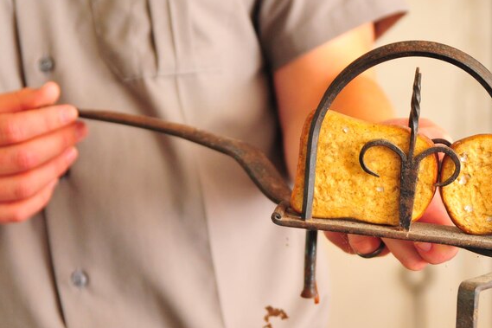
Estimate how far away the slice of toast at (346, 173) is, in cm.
67.1
